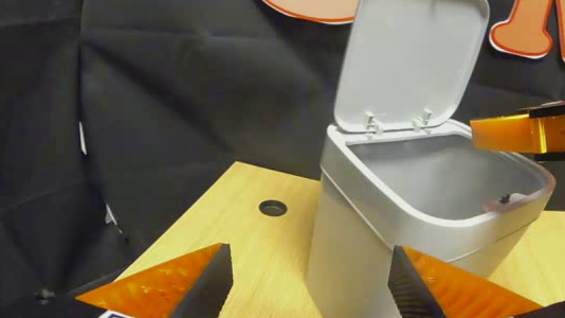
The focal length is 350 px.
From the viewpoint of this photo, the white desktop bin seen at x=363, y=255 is 13 inches away.
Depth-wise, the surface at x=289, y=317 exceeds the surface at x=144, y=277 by 14 inches.
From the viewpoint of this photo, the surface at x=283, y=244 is 24 inches away.
